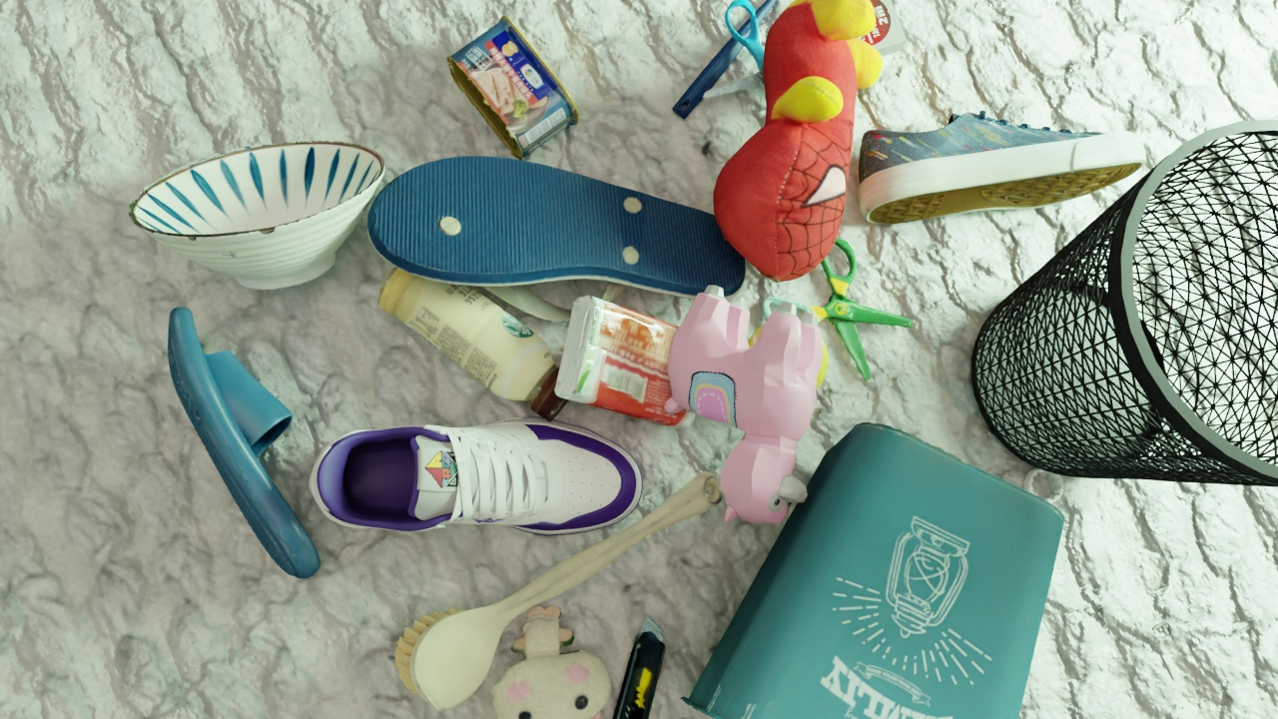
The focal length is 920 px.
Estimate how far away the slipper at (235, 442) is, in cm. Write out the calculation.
Opposite edges: (175, 308), (318, 569)
Actual span parallel to the image plane: about 21.6 cm
Apparent span = sqrt((318 - 175)^2 + (569 - 308)^2) = 298 px
Distance from the camera = focal length * actual span / apparent span = 920 * 21.6 / 298 = 66.7 cm
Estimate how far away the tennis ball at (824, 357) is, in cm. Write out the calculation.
Opposite edges: (755, 329), (826, 375)
Actual span parallel to the image plane: about 6.6 cm
Apparent span = sqrt((826 - 755)^2 + (375 - 329)^2) = 85 px
Distance from the camera = focal length * actual span / apparent span = 920 * 6.6 / 85 = 71.4 cm
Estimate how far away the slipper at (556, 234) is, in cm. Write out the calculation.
Opposite edges: (368, 234), (739, 253)
Actual span parallel to the image plane: about 28.9 cm
Apparent span = sqrt((739 - 368)^2 + (253 - 234)^2) = 371 px
Distance from the camera = focal length * actual span / apparent span = 920 * 28.9 / 371 = 71.7 cm
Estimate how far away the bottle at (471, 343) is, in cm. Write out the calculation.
Opposite edges: (391, 270), (565, 401)
Actual span parallel to the image plane: about 16.6 cm
Apparent span = sqrt((565 - 391)^2 + (401 - 270)^2) = 218 px
Distance from the camera = focal length * actual span / apparent span = 920 * 16.6 / 218 = 70.1 cm
